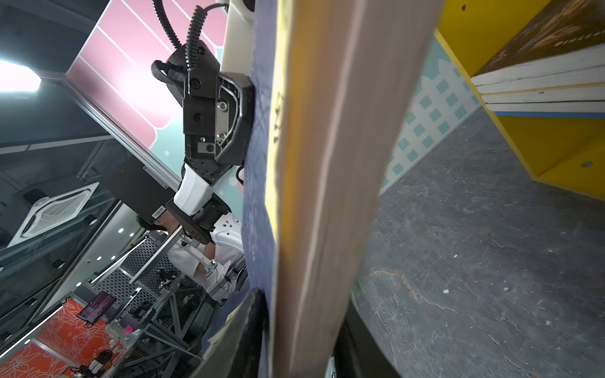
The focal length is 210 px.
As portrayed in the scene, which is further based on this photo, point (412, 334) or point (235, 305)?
point (235, 305)

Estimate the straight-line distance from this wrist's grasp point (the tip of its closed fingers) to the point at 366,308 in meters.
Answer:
0.387

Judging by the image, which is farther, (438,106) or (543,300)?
(438,106)

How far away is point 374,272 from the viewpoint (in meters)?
0.454

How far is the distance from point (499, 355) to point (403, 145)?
0.550 meters

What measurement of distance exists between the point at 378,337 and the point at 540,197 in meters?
0.320

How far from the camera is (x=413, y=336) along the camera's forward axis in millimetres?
312

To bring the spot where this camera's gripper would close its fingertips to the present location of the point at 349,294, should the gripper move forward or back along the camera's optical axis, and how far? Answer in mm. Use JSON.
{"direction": "back", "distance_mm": 36}

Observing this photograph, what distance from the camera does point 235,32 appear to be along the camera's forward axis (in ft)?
0.576

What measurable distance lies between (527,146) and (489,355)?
0.274 metres

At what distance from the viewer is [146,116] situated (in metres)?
0.684

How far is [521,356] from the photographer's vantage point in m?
0.222

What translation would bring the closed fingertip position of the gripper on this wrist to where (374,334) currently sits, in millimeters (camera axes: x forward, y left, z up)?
(266, -133, -195)

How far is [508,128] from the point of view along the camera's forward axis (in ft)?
1.006

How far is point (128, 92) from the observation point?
2.187 ft

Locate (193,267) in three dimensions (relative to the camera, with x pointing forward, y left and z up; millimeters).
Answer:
(1243, 611, -479)

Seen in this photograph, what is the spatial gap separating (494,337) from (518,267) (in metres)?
0.092

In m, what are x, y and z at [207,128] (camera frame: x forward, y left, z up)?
(0.188, 0.080, 0.044)

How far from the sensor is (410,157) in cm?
69.5

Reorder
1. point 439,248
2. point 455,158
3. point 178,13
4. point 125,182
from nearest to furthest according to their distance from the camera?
point 439,248 < point 455,158 < point 178,13 < point 125,182

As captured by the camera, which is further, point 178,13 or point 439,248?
point 178,13

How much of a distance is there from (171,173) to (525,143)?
2.867 ft

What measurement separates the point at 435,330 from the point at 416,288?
6.9 centimetres

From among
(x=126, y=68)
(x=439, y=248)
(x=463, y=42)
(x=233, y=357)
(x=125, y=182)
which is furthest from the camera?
(x=125, y=182)

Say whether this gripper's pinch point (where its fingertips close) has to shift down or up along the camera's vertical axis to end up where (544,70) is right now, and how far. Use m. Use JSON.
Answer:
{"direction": "up", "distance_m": 0.150}

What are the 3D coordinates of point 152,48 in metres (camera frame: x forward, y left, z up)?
(0.633, 0.433, 0.373)

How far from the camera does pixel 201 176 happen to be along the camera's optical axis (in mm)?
327
